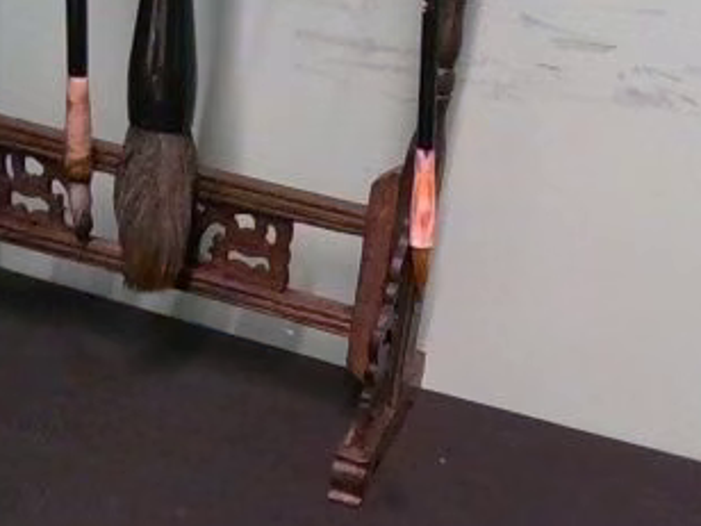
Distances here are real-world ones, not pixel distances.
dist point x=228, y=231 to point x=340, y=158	6.5 cm
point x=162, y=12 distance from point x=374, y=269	12.1 cm
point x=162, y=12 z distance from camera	33.6 cm
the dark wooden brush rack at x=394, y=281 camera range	34.8 cm
